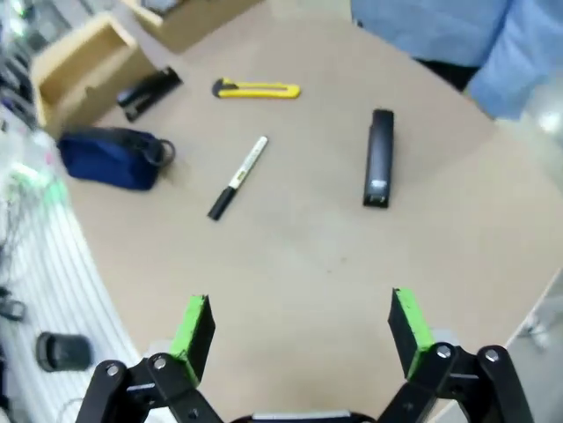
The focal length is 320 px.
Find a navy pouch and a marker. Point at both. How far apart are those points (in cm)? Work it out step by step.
Navy pouch: pixel (121, 158), depth ~ 39.2 cm
Marker: pixel (227, 194), depth ~ 41.5 cm
Difference in the image plane ~ 15.3 cm
Depth difference = 41.5 - 39.2 = 2.3 cm
Distance = sqrt(difference in the image plane**2 + depth difference**2) = sqrt(15.3**2 + 2.3**2) = 15.5 cm
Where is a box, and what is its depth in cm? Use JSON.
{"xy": [79, 75], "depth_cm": 58.3}
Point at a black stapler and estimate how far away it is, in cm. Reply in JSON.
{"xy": [151, 88], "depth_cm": 48.8}
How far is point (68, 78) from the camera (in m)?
0.568
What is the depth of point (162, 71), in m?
0.491
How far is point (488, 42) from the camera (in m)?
0.379
